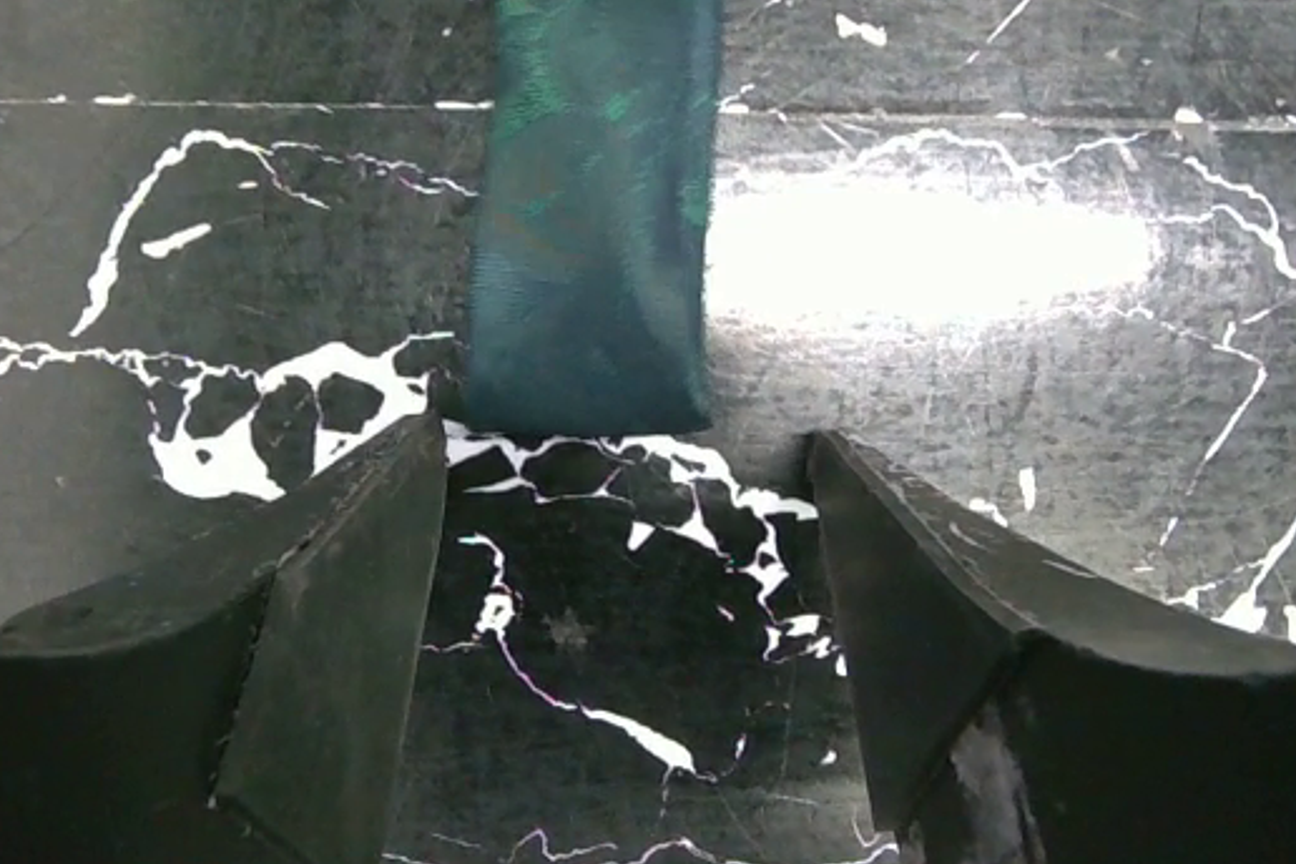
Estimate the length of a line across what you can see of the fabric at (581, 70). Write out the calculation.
Real span ≈ 3.3 cm
Edge pixels: (500, 67), (718, 77)
Apparent span = √((718 - 500)² + (77 - 67)²) = 218 px
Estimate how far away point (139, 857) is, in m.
0.065
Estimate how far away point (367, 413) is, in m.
0.154
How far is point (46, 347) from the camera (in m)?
0.154
